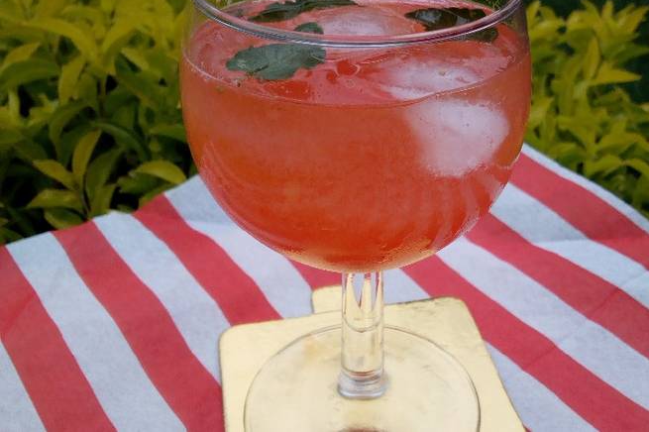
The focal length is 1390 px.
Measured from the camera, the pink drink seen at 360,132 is 31.7 cm away.
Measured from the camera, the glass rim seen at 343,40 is 30.8 cm away.
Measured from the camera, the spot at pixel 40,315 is 41.4 cm away.
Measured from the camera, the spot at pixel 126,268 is 43.6 cm away.
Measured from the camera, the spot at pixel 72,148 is 45.4 cm away.
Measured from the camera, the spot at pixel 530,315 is 42.1 cm away.
